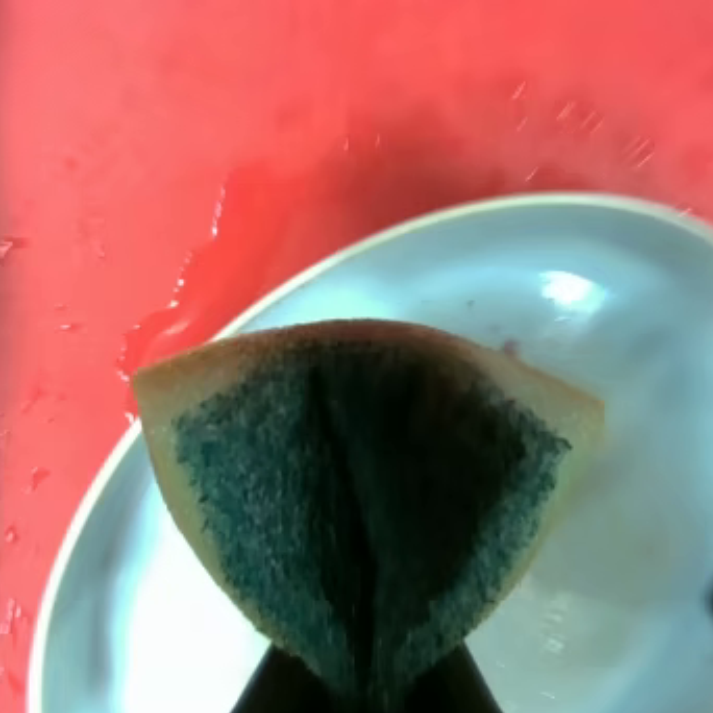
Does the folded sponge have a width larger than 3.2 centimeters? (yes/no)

Yes

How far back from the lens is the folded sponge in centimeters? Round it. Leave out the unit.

7

